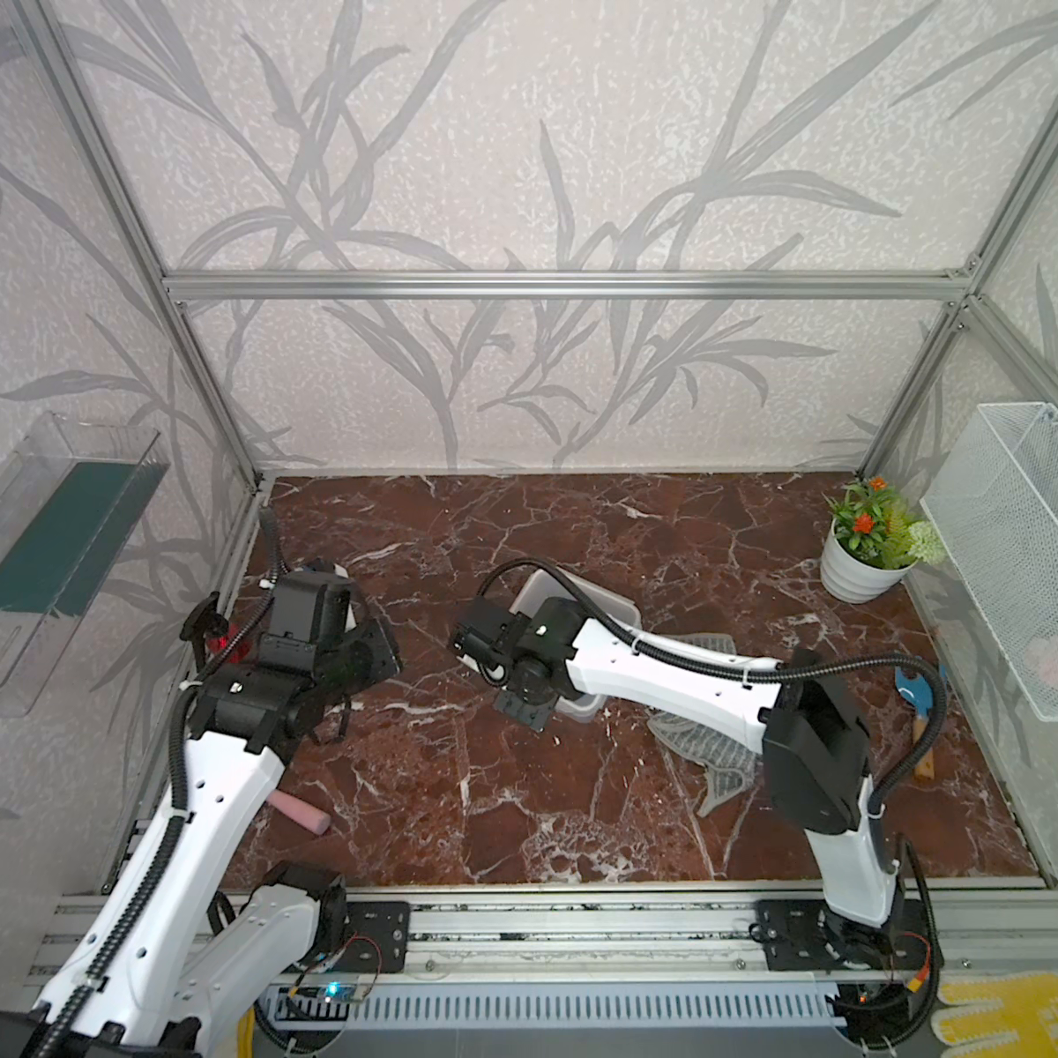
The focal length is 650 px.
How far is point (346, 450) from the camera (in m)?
1.238
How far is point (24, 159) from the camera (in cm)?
72.7
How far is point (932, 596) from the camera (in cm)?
109.6
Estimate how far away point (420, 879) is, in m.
0.793
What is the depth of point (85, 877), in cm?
82.5
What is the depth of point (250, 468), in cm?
124.0
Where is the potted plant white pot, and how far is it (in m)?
(882, 525), 0.941 m
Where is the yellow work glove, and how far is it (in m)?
(1030, 1003), 0.706 m
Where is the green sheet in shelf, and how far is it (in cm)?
(70, 555), 63.8 cm
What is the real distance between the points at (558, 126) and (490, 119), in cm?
8.6
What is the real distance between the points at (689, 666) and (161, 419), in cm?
88.1
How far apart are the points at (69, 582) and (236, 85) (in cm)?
61.3
